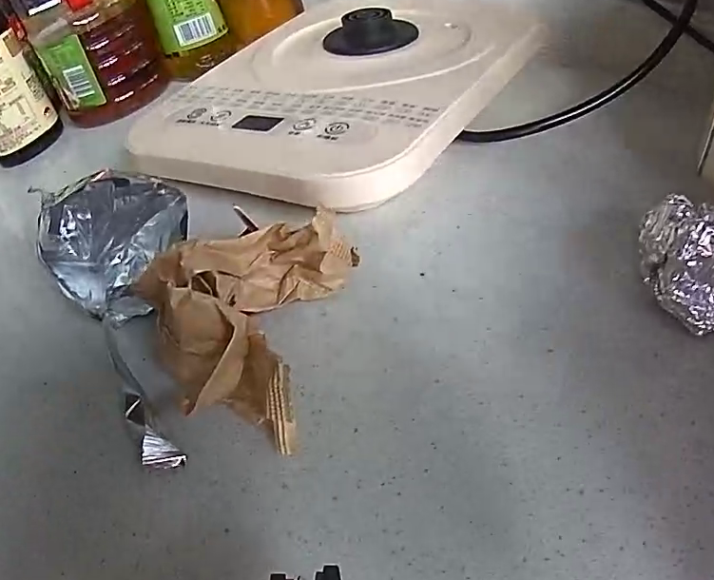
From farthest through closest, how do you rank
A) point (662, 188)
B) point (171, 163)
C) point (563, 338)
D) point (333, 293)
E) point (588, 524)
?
point (171, 163), point (662, 188), point (333, 293), point (563, 338), point (588, 524)

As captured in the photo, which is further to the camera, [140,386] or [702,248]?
[140,386]

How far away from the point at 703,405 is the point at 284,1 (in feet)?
1.21

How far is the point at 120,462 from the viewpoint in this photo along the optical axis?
18.1 cm

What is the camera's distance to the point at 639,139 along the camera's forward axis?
27.0cm

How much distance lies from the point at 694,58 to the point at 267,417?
319 mm

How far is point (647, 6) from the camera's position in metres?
0.29

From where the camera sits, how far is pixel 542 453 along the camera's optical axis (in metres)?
0.16

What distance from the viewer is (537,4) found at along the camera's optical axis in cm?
33.5

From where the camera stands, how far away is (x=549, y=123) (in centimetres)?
25.8

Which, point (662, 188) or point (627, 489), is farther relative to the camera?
point (662, 188)

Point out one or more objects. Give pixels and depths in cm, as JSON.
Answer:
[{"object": "silver foil bag", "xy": [106, 241], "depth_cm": 19.9}, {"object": "foil ball", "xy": [697, 261], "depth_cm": 16.9}]

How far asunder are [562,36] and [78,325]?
327 mm

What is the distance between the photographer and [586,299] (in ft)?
0.66

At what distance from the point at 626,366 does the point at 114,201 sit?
18.5 cm

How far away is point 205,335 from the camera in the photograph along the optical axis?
18.0 cm

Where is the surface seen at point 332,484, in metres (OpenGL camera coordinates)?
(-0.007, -0.057, -0.165)

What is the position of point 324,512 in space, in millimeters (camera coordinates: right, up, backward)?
(-9, -63, -159)
